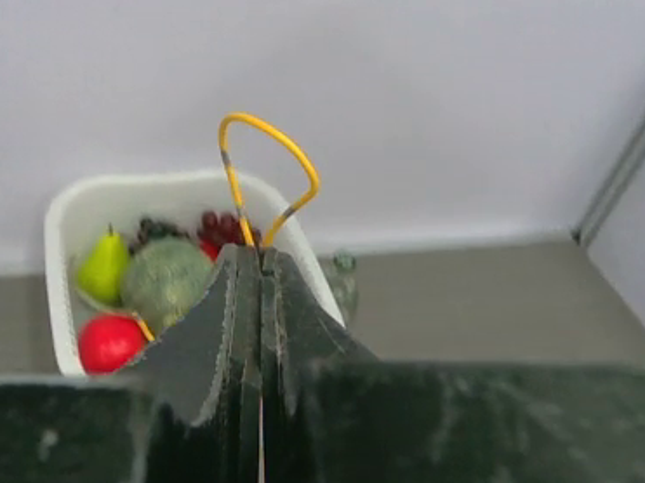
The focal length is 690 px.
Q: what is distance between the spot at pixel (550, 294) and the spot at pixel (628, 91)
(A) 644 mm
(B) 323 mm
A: B
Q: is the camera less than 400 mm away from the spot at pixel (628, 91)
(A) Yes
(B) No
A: B
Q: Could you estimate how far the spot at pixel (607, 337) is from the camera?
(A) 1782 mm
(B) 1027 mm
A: B
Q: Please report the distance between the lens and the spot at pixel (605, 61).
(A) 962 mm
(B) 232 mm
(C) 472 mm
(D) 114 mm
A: A
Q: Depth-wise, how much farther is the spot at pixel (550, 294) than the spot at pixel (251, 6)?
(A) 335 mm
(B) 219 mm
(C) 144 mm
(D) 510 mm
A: A
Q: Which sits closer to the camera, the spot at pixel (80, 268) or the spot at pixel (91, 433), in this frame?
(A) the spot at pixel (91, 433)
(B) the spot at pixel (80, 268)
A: A
